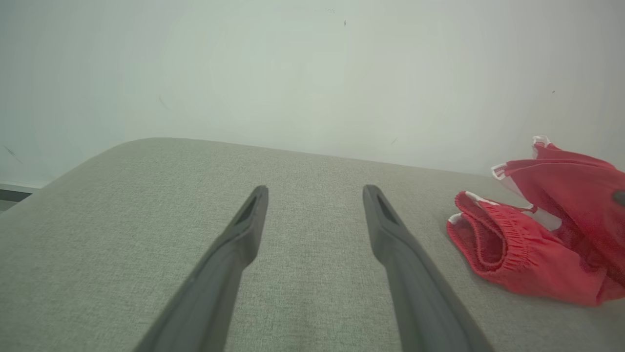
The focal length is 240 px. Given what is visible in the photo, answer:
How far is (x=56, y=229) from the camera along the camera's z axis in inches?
8.92

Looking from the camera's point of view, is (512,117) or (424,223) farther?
(512,117)

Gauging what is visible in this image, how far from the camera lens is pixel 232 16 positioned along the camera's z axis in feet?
1.60

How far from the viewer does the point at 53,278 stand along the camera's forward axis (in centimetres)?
18.3

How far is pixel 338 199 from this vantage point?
12.64 inches

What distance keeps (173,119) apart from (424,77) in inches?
24.62

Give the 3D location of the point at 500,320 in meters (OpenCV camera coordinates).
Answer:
(0.173, 0.124, 0.209)

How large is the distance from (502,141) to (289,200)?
2.188 feet

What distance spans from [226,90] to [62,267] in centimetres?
47.3

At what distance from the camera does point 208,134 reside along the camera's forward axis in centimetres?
60.7

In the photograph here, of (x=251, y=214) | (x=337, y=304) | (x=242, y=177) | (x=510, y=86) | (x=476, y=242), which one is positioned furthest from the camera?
(x=510, y=86)

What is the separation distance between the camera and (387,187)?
1.215 ft

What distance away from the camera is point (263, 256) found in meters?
0.23

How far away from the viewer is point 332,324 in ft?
0.62

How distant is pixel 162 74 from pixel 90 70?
0.563ft

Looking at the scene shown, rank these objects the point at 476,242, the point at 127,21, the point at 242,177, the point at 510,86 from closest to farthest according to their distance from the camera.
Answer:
the point at 476,242 < the point at 242,177 < the point at 127,21 < the point at 510,86

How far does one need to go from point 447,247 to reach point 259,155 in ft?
1.04

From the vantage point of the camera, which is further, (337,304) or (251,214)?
(337,304)

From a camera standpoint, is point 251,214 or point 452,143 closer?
point 251,214

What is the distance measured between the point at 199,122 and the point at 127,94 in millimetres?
177

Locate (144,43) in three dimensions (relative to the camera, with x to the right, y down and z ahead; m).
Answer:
(-0.374, -0.316, 0.504)

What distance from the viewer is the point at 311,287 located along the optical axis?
0.694ft

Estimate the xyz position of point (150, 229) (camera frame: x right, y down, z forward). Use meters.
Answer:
(-0.168, 0.045, 0.239)
